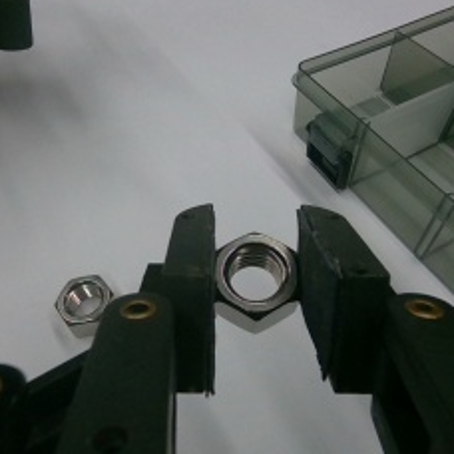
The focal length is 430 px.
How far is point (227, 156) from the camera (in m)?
0.231
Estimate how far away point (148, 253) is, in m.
0.195
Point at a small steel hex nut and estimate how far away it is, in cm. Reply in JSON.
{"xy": [84, 299], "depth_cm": 17.4}
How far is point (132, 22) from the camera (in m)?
0.319
